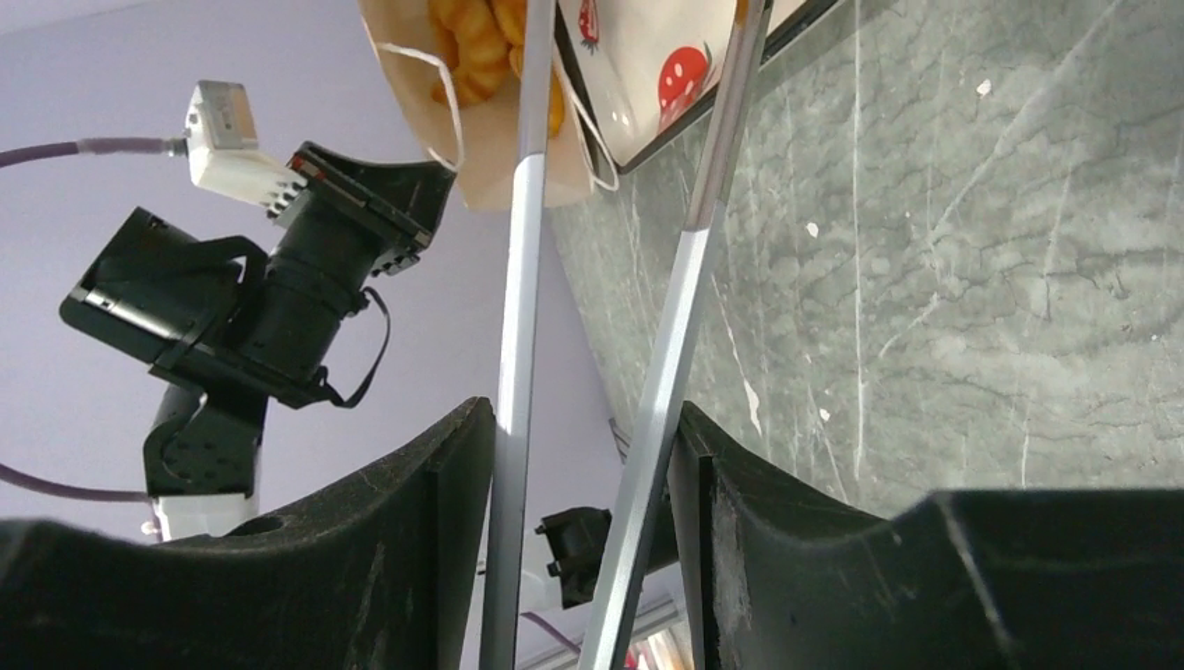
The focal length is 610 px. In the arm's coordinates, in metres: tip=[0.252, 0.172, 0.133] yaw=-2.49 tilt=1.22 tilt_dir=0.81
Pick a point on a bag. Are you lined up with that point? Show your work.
Bag: at (467, 136)
Going straight down, the gripper lands at: (996, 267)
Error right in the image ≈ -0.336 m
Error up in the image ≈ -0.189 m, ignoring height (the point only appears above the landing spot because of the viewpoint)
Image right, in the arm's axes = (cos(yaw), sin(yaw)) = (cos(-2.49), sin(-2.49)) = (-0.795, -0.606)
Image up, in the arm's axes = (-sin(yaw), cos(yaw)) = (0.606, -0.795)
Move = error right · image right + error up · image up = -0.336 · (-0.795, -0.606) + (-0.189) · (0.606, -0.795) = (0.153, 0.354) m
Target = tip + move = (0.252, 0.172) + (0.153, 0.354) = (0.405, 0.526) m
Distance to move = √(0.153² + 0.354²) = 0.386 m
Lined up (within 0.02 m)? 0.386 ≥ 0.02, so no
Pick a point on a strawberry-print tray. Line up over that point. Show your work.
Strawberry-print tray: at (642, 49)
Going straight down, the gripper lands at: (996, 267)
Error right in the image ≈ -0.230 m
Error up in the image ≈ -0.071 m, ignoring height (the point only appears above the landing spot because of the viewpoint)
Image right, in the arm's axes = (cos(yaw), sin(yaw)) = (cos(-2.49), sin(-2.49)) = (-0.795, -0.606)
Image up, in the arm's axes = (-sin(yaw), cos(yaw)) = (0.606, -0.795)
Move = error right · image right + error up · image up = -0.230 · (-0.795, -0.606) + (-0.071) · (0.606, -0.795) = (0.140, 0.196) m
Target = tip + move = (0.252, 0.172) + (0.140, 0.196) = (0.392, 0.368) m
Distance to move = √(0.140² + 0.196²) = 0.241 m
Lined up already (within 0.02 m)? 0.241 ≥ 0.02, so no
